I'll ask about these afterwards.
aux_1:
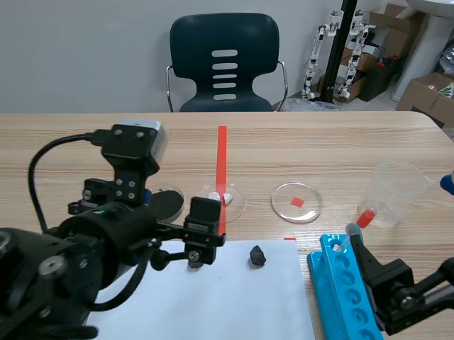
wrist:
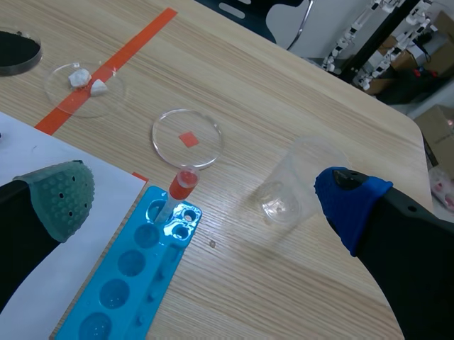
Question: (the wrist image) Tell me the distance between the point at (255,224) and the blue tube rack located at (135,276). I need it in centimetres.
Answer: approx. 14.8 cm

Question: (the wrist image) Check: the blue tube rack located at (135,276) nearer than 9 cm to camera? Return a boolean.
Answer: false

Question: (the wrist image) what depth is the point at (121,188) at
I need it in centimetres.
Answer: approx. 28.3 cm

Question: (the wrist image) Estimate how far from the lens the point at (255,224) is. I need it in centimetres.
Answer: approx. 31.1 cm

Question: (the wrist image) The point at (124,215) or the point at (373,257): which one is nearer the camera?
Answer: the point at (373,257)

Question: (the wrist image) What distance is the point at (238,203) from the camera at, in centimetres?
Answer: approx. 31.8 cm

